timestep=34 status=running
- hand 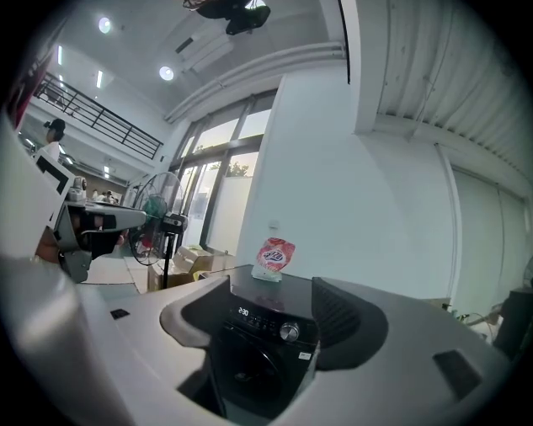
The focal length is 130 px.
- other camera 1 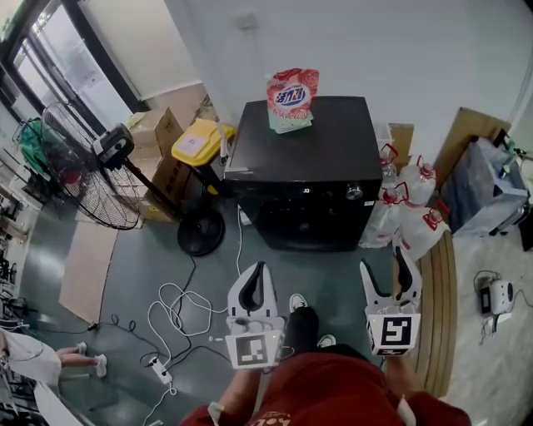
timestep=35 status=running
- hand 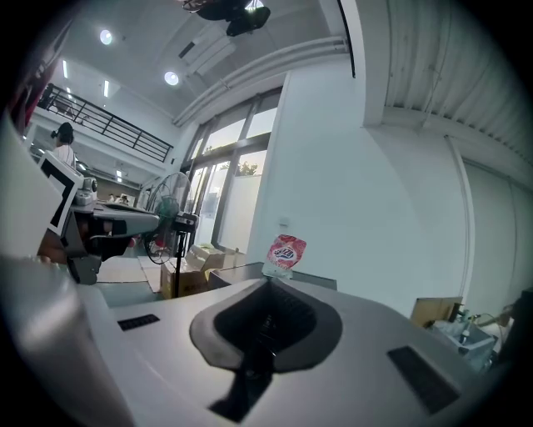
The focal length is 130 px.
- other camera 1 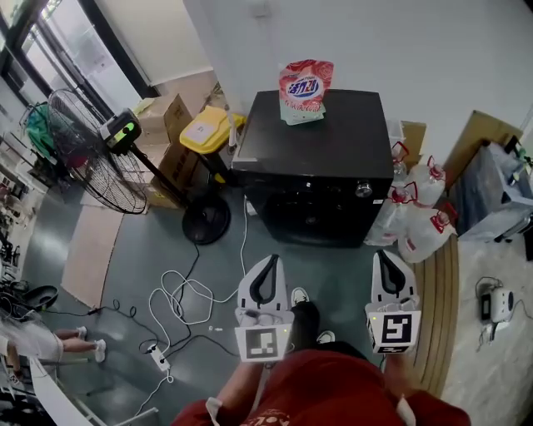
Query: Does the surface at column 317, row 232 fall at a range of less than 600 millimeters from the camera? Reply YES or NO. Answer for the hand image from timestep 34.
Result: NO
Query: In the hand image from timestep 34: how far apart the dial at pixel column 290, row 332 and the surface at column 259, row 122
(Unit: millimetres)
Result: Going straight from the dial at pixel column 290, row 332 to the surface at column 259, row 122 covers 3244 millimeters.
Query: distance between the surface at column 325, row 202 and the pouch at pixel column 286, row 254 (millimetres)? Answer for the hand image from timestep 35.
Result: The distance separating the surface at column 325, row 202 and the pouch at pixel column 286, row 254 is roughly 703 millimeters.
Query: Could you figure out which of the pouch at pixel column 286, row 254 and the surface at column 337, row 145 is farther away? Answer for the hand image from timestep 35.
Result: For the pouch at pixel column 286, row 254 versus the surface at column 337, row 145, the deeper object is the surface at column 337, row 145.
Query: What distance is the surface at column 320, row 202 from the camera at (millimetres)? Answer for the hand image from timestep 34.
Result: The photo places the surface at column 320, row 202 at a depth of 1188 millimeters.
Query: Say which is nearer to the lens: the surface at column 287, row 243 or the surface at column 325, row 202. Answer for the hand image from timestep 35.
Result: Looking at the surface at column 287, row 243 and the surface at column 325, row 202, the camera sits closer to the surface at column 287, row 243.
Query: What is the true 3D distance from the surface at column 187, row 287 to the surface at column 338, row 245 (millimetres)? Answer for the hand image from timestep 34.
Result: The distance of the surface at column 187, row 287 from the surface at column 338, row 245 is about 1219 millimeters.
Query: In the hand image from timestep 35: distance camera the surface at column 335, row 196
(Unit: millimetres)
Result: From the lens, the surface at column 335, row 196 is about 1121 millimeters away.
